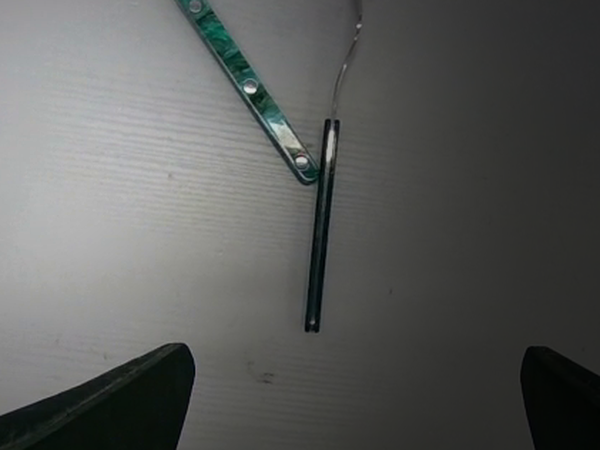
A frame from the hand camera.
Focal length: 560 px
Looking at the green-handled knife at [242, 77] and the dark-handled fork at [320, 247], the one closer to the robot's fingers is the dark-handled fork.
